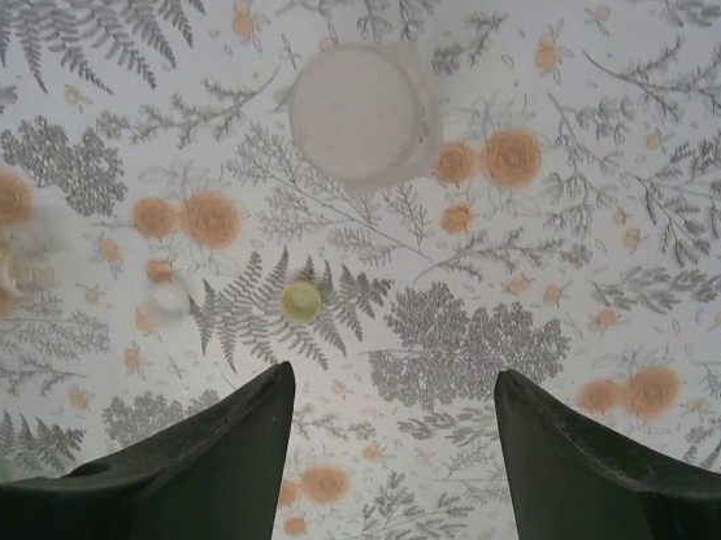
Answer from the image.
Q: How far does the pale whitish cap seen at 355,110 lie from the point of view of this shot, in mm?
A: 150 mm.
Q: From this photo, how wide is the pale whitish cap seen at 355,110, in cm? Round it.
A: Something like 4 cm.
